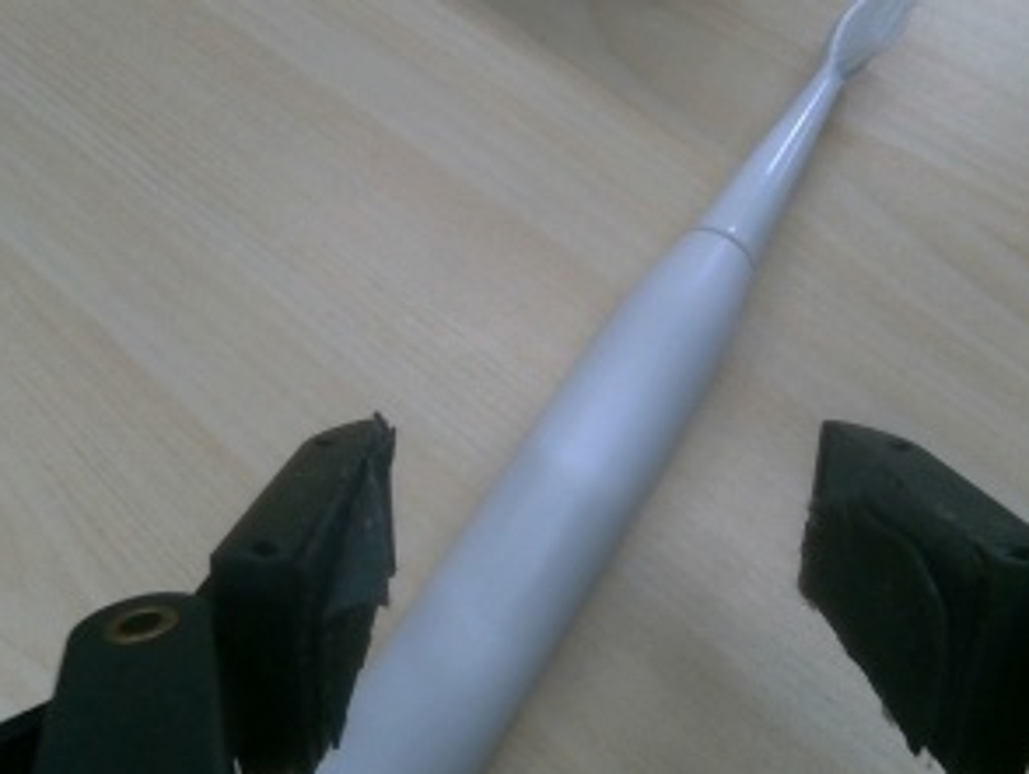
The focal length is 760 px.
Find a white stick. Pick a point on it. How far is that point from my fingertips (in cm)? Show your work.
Where the fingertips would meet: at (590, 464), depth ~ 11.2 cm
White stick: at (446, 684), depth ~ 13.1 cm
Forward = object depth - fingertip depth = 13.1 - 11.2 = 1.9 cm
Right of the fingertips ~ -2.3 cm
Down from the fingertips ~ 3.9 cm
Distance = sqrt(forward**2 + right**2 + down**2) = sqrt(1.9**2 + (-2.3)**2 + 3.9**2) = 4.9 cm
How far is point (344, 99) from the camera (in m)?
0.192
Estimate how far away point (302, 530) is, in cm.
7.1
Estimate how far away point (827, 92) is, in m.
0.182
